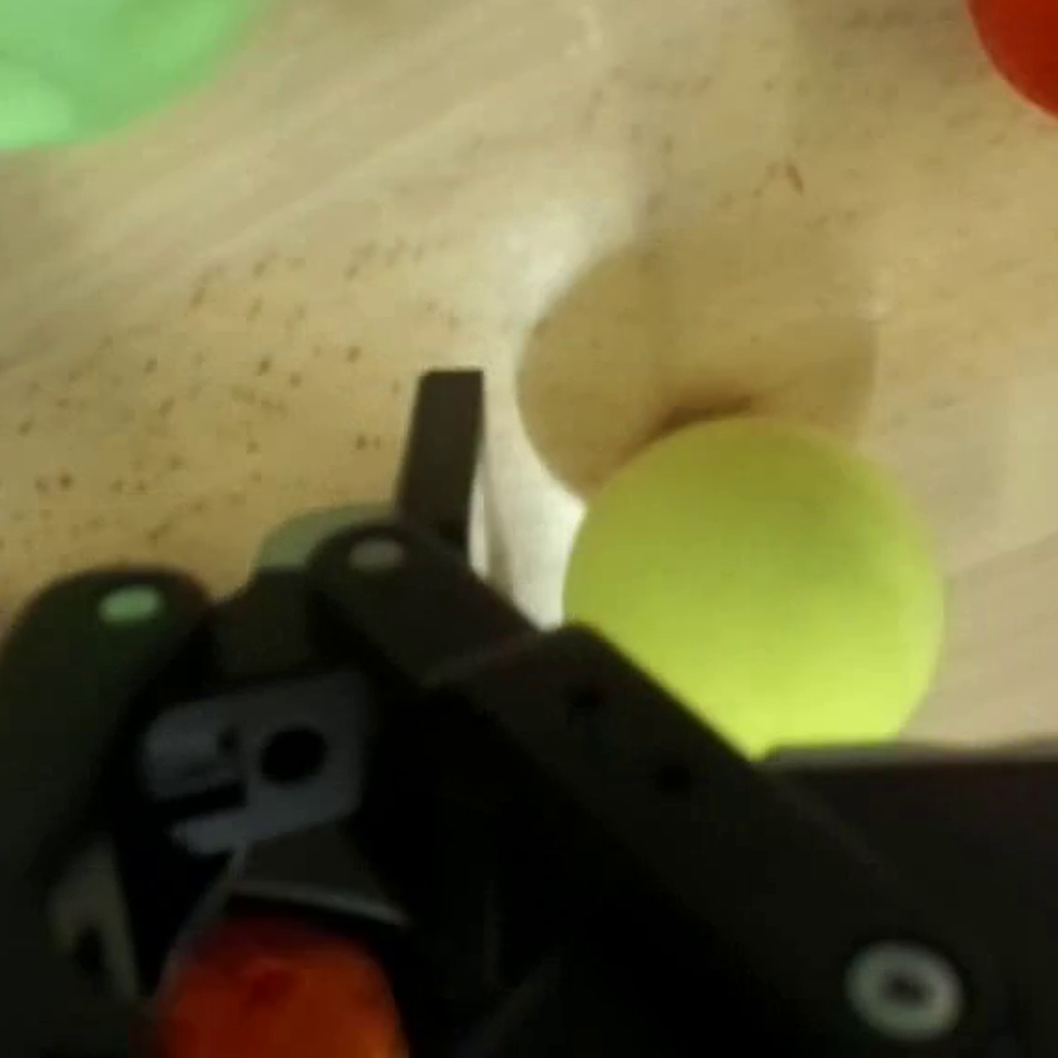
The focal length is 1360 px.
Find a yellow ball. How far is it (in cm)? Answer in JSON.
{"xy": [755, 569], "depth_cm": 18.5}
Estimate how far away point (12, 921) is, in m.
0.077
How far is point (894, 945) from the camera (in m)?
0.069
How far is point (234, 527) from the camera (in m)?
0.232
